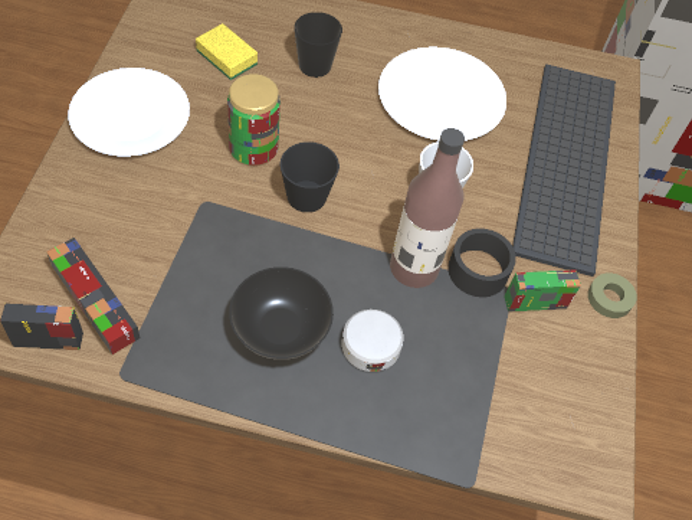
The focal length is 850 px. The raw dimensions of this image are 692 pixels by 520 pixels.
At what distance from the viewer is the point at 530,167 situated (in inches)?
55.73

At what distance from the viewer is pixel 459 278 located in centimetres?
127.0

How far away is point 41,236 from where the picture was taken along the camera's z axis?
1.272 metres

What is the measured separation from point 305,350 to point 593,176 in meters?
0.586

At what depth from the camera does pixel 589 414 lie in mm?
1199

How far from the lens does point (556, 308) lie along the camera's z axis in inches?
50.47

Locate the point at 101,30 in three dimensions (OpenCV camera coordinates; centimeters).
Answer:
(-78.8, -73.8, 268.6)

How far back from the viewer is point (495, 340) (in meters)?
1.245

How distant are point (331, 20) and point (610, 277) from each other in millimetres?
639

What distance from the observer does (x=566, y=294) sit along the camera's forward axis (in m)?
1.247

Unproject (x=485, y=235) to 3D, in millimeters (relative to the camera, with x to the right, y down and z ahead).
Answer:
(212, -38, 1293)

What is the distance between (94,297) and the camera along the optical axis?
1181 mm

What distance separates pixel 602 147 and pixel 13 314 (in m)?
0.975

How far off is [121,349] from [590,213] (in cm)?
75.8

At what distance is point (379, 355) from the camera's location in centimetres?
117.6

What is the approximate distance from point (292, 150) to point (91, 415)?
1.013m

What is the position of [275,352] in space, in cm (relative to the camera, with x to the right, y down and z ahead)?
(-9.9, 12.9, 119.2)
